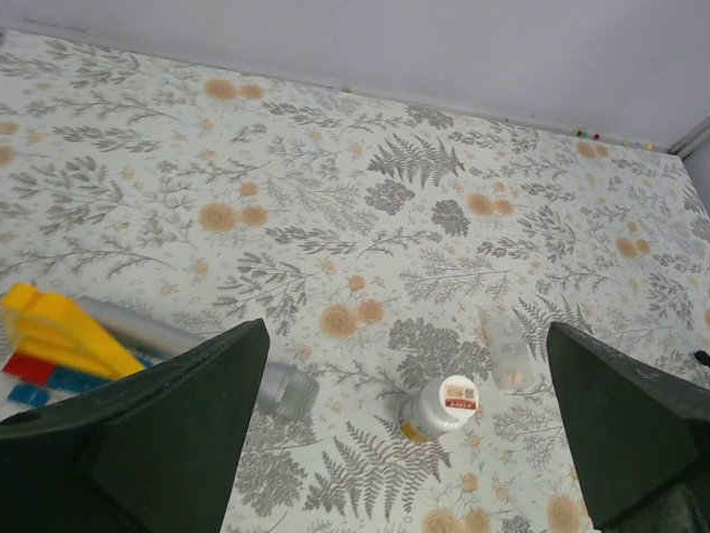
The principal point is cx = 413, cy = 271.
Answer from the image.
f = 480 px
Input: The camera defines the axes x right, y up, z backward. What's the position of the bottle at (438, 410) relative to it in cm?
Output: (2.3, -12.3, -42.3)
